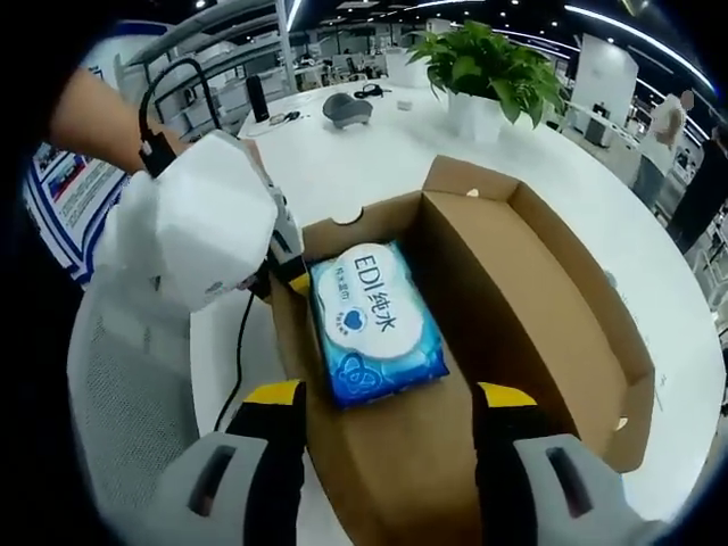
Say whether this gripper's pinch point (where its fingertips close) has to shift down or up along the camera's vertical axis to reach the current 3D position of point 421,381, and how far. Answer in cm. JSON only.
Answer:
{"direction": "down", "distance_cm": 2.5}

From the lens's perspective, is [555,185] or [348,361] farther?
[555,185]

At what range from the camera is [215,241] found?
79 millimetres

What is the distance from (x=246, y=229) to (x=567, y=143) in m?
0.988

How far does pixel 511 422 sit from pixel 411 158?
471 mm

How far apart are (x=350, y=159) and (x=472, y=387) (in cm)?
44.6

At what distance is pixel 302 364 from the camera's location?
16.3 cm

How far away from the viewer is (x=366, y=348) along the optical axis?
0.165 m

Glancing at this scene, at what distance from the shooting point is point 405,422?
0.183 m

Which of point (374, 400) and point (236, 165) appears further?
point (374, 400)

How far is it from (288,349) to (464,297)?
0.145m

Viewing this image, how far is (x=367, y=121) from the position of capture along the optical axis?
21.69 inches

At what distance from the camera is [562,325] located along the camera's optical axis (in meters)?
0.153

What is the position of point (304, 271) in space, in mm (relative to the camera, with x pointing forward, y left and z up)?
(199, 67, 6)

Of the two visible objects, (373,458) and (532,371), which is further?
(373,458)

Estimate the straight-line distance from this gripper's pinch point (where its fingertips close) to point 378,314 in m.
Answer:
0.061

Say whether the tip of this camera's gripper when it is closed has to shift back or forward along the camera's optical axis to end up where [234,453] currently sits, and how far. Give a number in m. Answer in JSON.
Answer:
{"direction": "back", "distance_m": 0.080}

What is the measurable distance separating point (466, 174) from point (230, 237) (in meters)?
0.224

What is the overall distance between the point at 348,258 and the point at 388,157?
322 millimetres

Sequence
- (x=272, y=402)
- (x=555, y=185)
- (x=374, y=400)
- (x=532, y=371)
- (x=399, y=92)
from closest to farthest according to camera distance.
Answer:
(x=272, y=402) < (x=532, y=371) < (x=374, y=400) < (x=555, y=185) < (x=399, y=92)

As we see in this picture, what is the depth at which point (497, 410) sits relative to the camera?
0.243ft

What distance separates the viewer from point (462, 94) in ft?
1.289

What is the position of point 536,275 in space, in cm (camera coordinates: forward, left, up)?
(18.4, -13.8, 0.2)

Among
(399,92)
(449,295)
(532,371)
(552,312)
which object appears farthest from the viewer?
(399,92)

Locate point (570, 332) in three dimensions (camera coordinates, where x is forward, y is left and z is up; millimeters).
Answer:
(151, -156, -45)

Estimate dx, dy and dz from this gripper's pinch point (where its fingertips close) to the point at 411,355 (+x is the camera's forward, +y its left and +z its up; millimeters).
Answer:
(39, -9, 0)

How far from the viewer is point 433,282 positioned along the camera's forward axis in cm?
23.7
